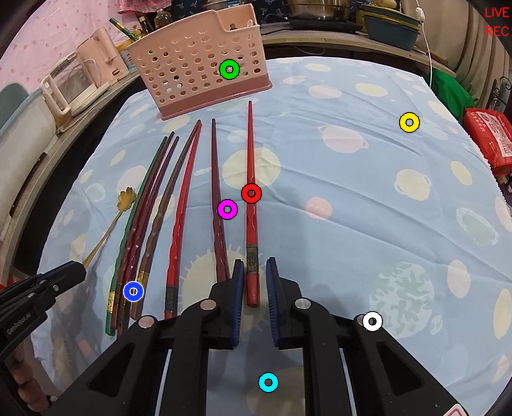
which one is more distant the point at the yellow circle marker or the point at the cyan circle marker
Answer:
point at the yellow circle marker
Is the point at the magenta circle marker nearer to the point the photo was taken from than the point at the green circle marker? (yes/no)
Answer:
yes
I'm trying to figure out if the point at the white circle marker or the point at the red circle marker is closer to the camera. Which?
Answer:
point at the white circle marker
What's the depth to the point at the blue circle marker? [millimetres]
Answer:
131
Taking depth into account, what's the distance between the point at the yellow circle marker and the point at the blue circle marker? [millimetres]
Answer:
338
